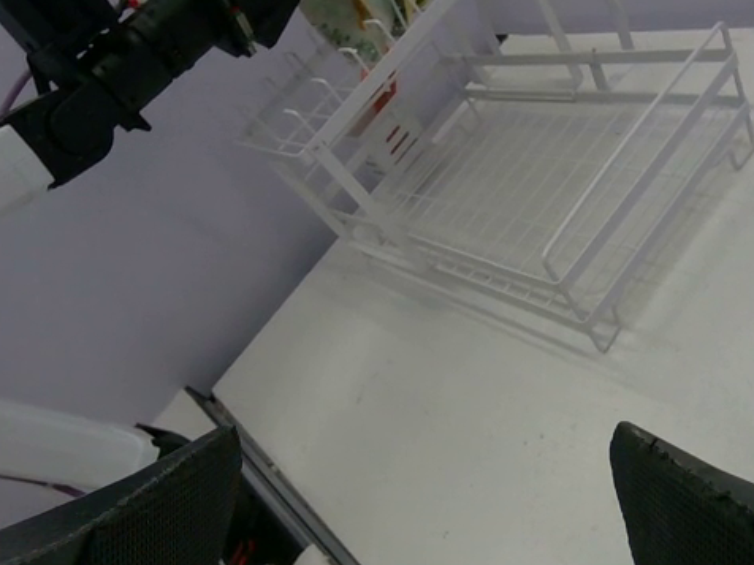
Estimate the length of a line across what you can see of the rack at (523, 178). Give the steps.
Physical size ≈ 40.2 cm
Opposite edges: (317, 50), (689, 198)
Apparent size = √((689 - 317)² + (198 - 50)²) = 400 px
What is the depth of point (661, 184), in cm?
61.6
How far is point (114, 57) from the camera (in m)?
0.475
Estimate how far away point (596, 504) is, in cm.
47.7
